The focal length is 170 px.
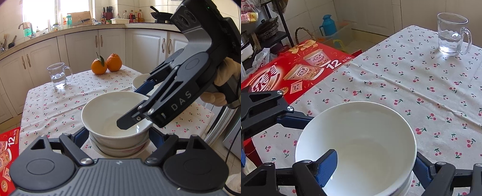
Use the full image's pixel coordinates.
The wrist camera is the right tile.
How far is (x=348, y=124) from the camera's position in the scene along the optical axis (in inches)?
7.00

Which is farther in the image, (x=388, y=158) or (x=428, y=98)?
(x=428, y=98)

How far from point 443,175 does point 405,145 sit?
0.218 feet

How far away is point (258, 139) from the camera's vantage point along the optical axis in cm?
31.7

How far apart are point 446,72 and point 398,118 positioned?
0.910 ft

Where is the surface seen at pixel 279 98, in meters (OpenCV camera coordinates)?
(-0.097, -0.001, 0.192)

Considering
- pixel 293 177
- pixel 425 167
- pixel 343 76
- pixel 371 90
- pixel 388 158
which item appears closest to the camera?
pixel 293 177

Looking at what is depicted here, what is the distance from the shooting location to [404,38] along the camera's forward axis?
1.676ft

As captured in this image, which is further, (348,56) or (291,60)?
(291,60)

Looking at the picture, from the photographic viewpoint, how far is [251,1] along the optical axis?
0.885 meters

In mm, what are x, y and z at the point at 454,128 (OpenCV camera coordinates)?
(155, 49, 263)

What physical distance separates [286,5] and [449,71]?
126.1 centimetres

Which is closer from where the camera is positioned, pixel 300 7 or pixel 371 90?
pixel 371 90

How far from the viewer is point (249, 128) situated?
0.144 metres

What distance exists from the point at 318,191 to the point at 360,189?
0.311 ft

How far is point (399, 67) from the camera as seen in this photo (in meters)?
0.404

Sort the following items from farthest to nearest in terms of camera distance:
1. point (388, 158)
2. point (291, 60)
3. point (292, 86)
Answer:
1. point (291, 60)
2. point (292, 86)
3. point (388, 158)

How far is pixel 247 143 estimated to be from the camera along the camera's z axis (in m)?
0.352

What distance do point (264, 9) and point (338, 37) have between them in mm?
793

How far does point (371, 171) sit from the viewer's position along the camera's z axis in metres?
0.158

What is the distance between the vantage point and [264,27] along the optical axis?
119.8 cm

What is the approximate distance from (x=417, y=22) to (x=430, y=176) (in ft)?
4.510

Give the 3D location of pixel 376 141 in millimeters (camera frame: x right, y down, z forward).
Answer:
(15, 43, 171)
